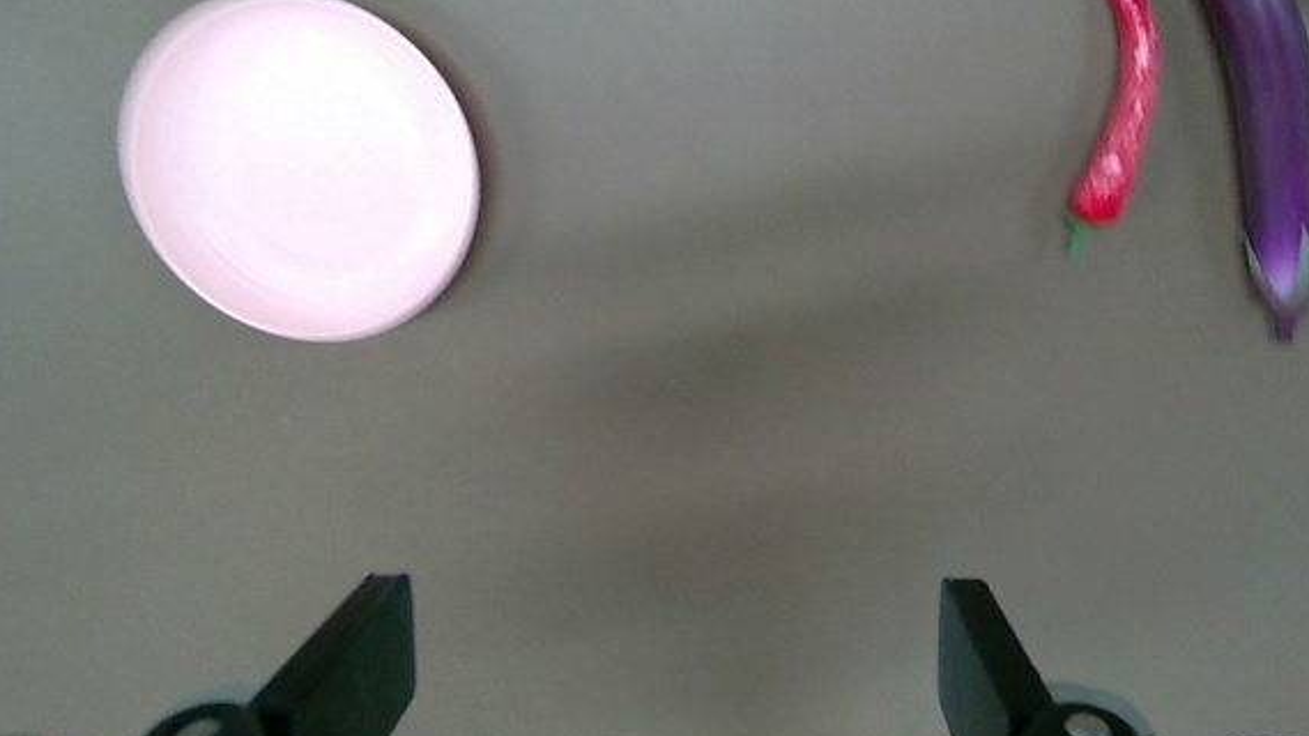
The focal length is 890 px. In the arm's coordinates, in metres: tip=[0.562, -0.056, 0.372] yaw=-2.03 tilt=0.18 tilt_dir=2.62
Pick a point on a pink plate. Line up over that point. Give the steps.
Pink plate: pixel (297, 148)
Going straight down, the gripper lands at: (724, 194)
Offset right in the picture: about -0.249 m
Offset up in the picture: about 0.034 m
Picture right, in the arm's axes = (cos(yaw), sin(yaw)) = (cos(-2.03), sin(-2.03)) = (-0.443, -0.896)
Picture up, in the arm's axes = (-sin(yaw), cos(yaw)) = (0.896, -0.443)
Move = offset right * picture right + offset up * picture up = -0.249 * (-0.443, -0.896) + 0.034 * (0.896, -0.443) = (0.141, 0.208) m
New position = tip + move = (0.562, -0.056) + (0.141, 0.208) = (0.703, 0.152) m
Distance to move = sqrt(0.141^2 + 0.208^2) = 0.251 m
Lined up already (within 0.02 m)? 0.251 >= 0.02, so no
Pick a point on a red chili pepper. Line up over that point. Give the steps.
Red chili pepper: pixel (1110, 175)
Going straight down, the gripper lands at: (724, 194)
Offset right in the picture: about 0.219 m
Offset up in the picture: about 0.010 m
Picture right, in the arm's axes = (cos(yaw), sin(yaw)) = (cos(-2.03), sin(-2.03)) = (-0.443, -0.896)
Picture up, in the arm's axes = (-sin(yaw), cos(yaw)) = (0.896, -0.443)
Move = offset right * picture right + offset up * picture up = 0.219 * (-0.443, -0.896) + 0.010 * (0.896, -0.443) = (-0.088, -0.201) m
New position = tip + move = (0.562, -0.056) + (-0.088, -0.201) = (0.474, -0.257) m
Distance to move = sqrt((-0.088)^2 + (-0.201)^2) = 0.219 m
Lined up already (within 0.02 m)? 0.219 >= 0.02, so no
